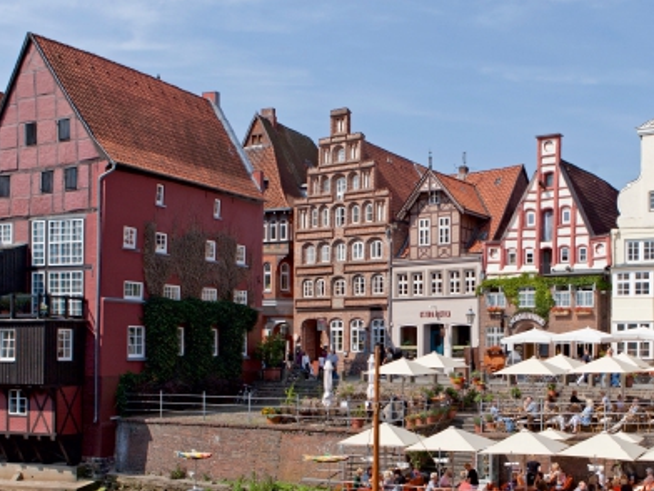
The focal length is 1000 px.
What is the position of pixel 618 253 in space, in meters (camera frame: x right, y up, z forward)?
(13.13, -0.30, 44.34)

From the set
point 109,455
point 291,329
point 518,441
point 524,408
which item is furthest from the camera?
point 291,329

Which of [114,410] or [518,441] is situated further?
[114,410]

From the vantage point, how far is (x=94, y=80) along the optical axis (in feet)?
150

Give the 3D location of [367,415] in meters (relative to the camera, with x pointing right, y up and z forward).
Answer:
(1.37, -5.72, 33.77)

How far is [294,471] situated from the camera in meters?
34.8

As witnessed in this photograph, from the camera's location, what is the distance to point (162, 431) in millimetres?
38822

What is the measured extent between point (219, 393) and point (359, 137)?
16.2 metres

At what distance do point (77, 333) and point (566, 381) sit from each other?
61.9ft

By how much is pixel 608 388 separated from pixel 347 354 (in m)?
22.3

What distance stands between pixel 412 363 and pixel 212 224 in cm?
1613

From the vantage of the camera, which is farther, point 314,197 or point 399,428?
point 314,197

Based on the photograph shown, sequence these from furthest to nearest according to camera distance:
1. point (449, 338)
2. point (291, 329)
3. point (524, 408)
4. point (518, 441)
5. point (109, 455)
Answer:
point (291, 329) > point (449, 338) > point (109, 455) > point (524, 408) > point (518, 441)

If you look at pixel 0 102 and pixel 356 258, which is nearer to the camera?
pixel 0 102

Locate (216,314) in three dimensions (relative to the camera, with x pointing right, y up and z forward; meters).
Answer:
(-4.88, -3.12, 45.69)

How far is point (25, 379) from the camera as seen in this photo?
128 ft

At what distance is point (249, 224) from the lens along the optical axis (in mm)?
49319

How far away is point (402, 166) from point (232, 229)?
14492 millimetres

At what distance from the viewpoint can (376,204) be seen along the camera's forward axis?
53809 mm

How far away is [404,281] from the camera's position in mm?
52266

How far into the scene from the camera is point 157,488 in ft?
122

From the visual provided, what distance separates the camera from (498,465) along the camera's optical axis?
28645 mm

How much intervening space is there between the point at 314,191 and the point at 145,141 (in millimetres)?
13400
